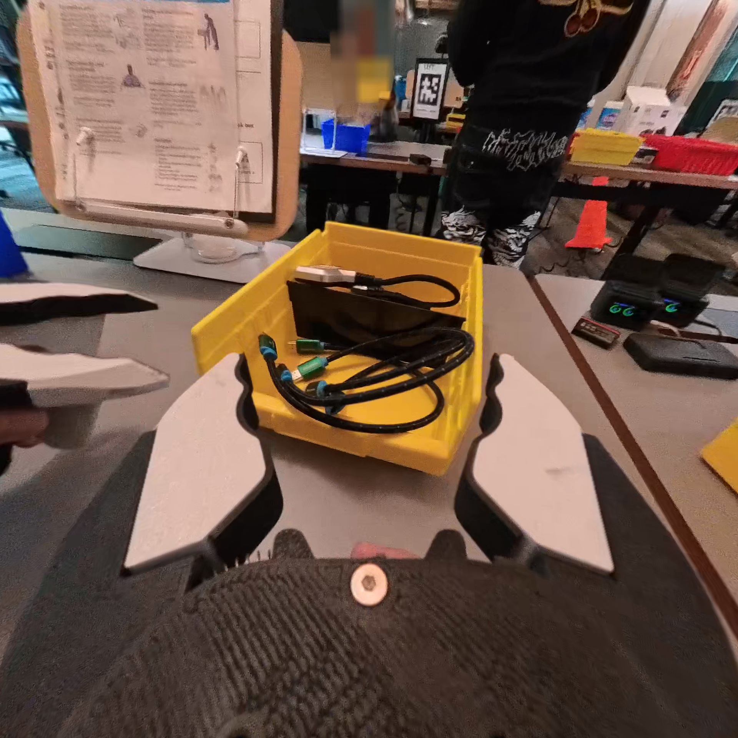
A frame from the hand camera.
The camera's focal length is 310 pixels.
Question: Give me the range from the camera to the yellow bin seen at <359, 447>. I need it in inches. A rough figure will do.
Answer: 10 inches

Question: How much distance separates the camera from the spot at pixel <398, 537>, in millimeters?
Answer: 229 millimeters

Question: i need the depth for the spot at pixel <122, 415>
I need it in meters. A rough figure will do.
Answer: 0.29 meters

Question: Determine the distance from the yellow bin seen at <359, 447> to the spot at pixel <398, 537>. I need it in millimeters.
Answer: 71 millimeters

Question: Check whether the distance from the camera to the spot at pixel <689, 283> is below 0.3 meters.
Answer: Nope

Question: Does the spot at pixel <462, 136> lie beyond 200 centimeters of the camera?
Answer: Nope

